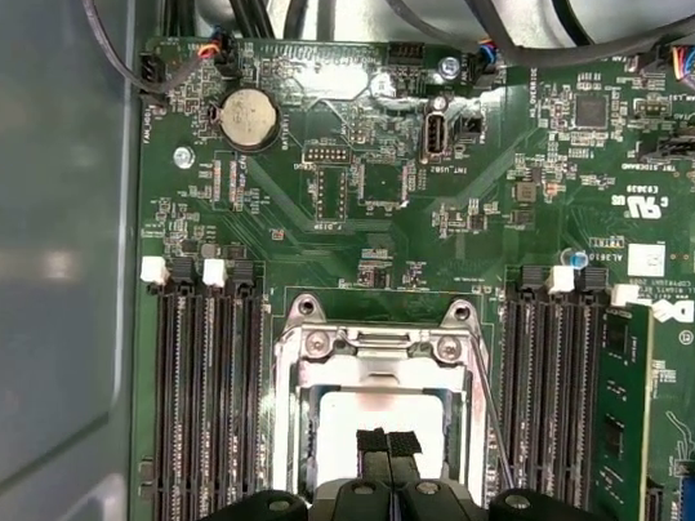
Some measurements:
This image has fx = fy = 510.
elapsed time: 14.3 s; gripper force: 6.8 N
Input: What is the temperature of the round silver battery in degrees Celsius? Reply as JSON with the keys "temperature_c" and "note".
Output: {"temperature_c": null, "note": "The battery's temperature can't be told from a photo."}
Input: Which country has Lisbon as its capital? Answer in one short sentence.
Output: Lisbon is the capital of Portugal.
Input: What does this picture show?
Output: A gripper reaches over a green circuit board with a metal-framed processor socket, memory slots on both sides and cables along the top, next to a grey metal surface.
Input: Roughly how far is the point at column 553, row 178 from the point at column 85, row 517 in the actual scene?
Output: 19.6 centimeters.
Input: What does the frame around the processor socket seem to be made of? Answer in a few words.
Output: Shiny silver metal
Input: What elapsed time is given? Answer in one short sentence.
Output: The elapsed time is 14.3 s.
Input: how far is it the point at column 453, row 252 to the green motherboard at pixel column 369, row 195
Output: 3.6 centimeters.
